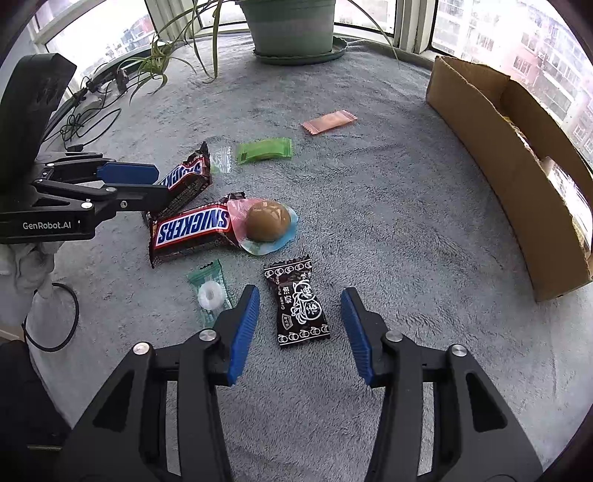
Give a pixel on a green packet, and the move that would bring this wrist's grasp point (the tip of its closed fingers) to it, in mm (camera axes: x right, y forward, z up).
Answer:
(265, 149), offset (-27, 48, 106)

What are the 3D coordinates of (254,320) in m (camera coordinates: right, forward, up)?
(-0.021, 0.105, -0.043)

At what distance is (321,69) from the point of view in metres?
0.250

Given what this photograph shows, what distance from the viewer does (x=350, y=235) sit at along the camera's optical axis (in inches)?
5.60

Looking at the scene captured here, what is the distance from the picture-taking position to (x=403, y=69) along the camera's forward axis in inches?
9.70

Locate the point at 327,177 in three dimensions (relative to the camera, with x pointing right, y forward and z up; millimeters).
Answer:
(21, 163, 42)

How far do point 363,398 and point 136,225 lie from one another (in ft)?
0.700

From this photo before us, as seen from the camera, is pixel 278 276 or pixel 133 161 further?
pixel 133 161

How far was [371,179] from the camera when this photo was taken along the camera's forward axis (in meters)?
0.160

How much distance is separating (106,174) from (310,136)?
7.13 inches

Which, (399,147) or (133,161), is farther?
(133,161)

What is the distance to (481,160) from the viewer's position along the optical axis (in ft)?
0.492

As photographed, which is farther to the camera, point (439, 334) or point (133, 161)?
point (133, 161)

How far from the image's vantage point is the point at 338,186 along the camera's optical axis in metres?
0.160

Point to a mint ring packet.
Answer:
(209, 293)

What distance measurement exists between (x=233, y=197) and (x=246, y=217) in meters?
0.019

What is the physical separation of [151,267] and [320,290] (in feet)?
0.410

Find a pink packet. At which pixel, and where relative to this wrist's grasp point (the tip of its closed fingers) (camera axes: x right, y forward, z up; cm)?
(329, 121), offset (2.8, 6.1, 13.9)

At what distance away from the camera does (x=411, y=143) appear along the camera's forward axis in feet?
0.572

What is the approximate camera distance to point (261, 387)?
0.107m

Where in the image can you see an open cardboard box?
[493, 148]

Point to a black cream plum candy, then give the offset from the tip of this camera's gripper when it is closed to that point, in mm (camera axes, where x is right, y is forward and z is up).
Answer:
[300,308], offset (1, -10, -4)
